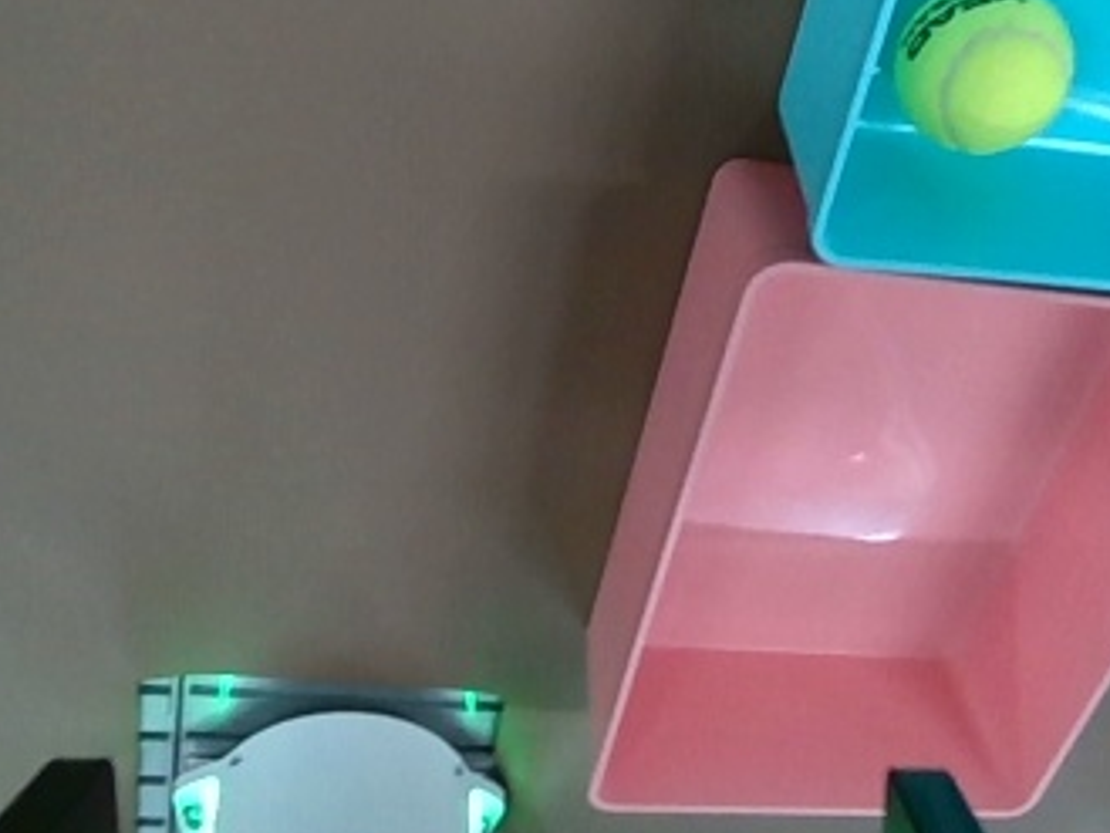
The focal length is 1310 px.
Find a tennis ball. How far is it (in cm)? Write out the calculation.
Location: (983, 48)
Edges: (895, 67), (1071, 67)
Apparent span = 1071 - 895 = 176 px
True span ≈ 6.4 cm
Distance from the camera = focal length · true span / apparent span = 1310 · 6.4 / 176 = 47.6 cm
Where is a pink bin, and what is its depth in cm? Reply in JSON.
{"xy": [916, 504], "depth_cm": 67.9}
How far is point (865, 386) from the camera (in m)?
0.63
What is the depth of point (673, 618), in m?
0.71
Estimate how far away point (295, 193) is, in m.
0.54
